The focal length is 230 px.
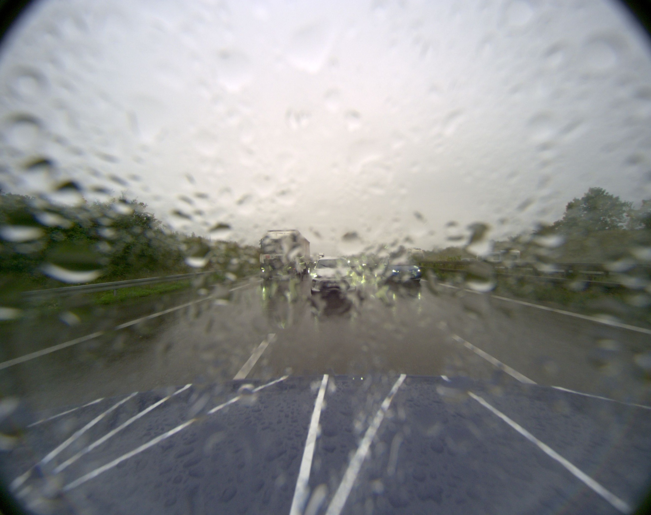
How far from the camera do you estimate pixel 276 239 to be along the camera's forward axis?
1694cm

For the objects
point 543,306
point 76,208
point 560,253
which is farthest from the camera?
point 560,253

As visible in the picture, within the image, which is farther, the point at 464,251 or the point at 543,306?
the point at 464,251

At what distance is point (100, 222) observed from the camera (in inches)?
526

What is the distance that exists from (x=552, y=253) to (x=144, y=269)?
164 feet

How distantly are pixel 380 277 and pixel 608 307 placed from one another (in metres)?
11.1

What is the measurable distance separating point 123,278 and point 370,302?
1500cm

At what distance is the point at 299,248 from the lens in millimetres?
20126

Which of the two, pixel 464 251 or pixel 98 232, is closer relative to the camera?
pixel 98 232

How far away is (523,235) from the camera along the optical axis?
159 feet

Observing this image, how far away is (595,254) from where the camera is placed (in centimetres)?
2866

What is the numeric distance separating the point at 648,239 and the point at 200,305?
4513 centimetres

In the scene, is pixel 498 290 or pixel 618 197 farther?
pixel 618 197

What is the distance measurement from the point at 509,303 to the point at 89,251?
18483 mm

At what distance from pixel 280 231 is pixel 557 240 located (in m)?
46.5

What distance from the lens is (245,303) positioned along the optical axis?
29.0 ft

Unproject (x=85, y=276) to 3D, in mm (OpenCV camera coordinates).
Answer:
(-12160, 812, 11505)

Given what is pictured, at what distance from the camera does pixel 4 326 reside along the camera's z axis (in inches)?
242

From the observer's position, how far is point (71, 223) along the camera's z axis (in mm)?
11680

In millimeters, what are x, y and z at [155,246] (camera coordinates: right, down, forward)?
(-12730, -1045, 16997)

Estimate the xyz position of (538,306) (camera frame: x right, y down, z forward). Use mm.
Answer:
(6772, 1472, 7313)

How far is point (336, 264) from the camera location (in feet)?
37.2

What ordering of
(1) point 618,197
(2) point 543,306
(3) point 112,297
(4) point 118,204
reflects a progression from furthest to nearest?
1. (1) point 618,197
2. (4) point 118,204
3. (3) point 112,297
4. (2) point 543,306
